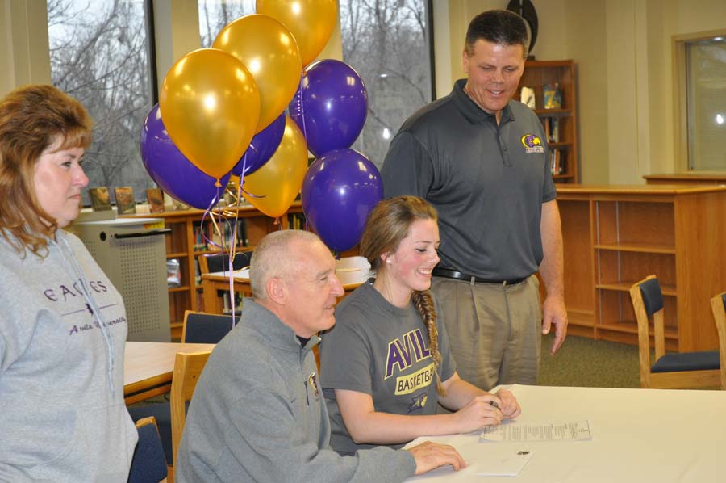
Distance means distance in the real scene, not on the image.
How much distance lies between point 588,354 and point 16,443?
5582 mm

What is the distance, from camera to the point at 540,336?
3289mm

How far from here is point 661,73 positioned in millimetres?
10305

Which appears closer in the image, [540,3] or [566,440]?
[566,440]

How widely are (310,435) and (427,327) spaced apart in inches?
26.9

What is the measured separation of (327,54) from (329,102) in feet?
20.8

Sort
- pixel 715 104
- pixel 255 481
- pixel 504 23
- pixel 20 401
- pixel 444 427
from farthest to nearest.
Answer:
pixel 715 104 → pixel 504 23 → pixel 444 427 → pixel 255 481 → pixel 20 401

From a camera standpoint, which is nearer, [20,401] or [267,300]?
[20,401]

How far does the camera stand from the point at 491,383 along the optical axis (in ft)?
10.2

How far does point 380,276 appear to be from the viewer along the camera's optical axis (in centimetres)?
263

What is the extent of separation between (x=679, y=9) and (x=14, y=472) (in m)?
10.2

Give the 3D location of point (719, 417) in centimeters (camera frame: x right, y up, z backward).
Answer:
(92, -45, -229)

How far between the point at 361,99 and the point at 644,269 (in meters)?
4.07

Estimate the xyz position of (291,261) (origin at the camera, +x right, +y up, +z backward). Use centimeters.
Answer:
(-17, -5, -208)

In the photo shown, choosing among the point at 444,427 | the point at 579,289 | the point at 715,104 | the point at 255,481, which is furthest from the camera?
the point at 715,104

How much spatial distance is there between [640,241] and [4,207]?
5945 mm

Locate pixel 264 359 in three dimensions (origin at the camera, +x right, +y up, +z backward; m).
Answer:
(-0.22, -0.26, -1.96)

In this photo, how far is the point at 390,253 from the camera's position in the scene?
2607mm

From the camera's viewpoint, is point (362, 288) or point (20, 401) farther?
point (362, 288)

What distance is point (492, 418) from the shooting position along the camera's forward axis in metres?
2.29

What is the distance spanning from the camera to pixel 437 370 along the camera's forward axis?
272 cm

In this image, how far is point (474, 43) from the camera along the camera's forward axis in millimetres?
3059

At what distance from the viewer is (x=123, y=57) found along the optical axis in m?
8.80
